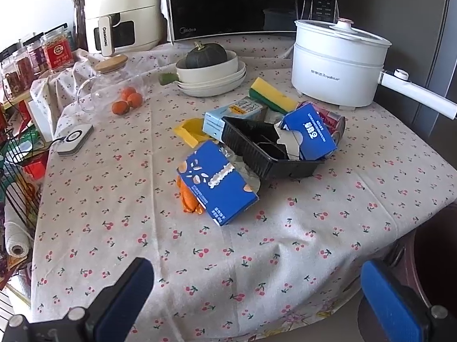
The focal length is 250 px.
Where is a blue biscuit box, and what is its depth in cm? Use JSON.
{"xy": [210, 175], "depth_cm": 29.0}
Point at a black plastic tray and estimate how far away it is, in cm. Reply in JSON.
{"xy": [241, 133], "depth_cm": 29.5}
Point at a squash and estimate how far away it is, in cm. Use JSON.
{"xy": [205, 55], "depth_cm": 49.7}
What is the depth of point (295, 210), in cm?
30.6
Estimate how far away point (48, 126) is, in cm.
57.0
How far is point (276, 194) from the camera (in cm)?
33.2
